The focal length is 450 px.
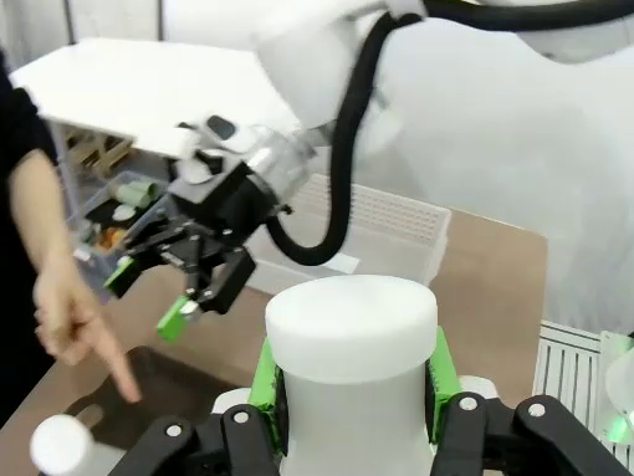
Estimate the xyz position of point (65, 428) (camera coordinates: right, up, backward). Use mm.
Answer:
(-198, -148, -293)

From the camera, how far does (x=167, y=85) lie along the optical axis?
1326 millimetres

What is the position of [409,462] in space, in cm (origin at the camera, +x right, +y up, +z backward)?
(2.6, -6.6, -11.9)

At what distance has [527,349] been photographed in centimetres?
57.0

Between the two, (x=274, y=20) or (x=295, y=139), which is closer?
(x=274, y=20)

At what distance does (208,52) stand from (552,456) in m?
1.708

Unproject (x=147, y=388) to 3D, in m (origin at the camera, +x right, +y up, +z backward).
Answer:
(-0.210, -0.185, -0.510)

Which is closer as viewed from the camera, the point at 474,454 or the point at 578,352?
the point at 474,454

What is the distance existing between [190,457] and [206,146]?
342mm

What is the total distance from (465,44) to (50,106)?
1.322 m

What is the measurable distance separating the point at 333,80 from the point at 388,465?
0.309 m

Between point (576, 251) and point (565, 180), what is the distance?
0.304 metres

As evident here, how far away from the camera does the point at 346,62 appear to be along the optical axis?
1.151 feet

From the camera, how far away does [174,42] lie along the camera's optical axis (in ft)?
5.540

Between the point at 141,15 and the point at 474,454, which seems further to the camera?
the point at 141,15

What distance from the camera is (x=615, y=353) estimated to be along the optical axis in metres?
0.731

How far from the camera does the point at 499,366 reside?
21.65 inches

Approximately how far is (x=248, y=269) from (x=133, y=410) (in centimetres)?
25.6

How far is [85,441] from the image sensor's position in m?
0.292

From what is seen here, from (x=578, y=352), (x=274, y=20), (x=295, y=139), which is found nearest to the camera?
(x=274, y=20)

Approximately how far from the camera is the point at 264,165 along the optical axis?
427 mm

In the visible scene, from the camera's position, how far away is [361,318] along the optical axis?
11.4 centimetres

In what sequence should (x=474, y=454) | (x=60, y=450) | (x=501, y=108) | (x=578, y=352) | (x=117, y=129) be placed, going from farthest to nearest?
1. (x=501, y=108)
2. (x=117, y=129)
3. (x=578, y=352)
4. (x=60, y=450)
5. (x=474, y=454)
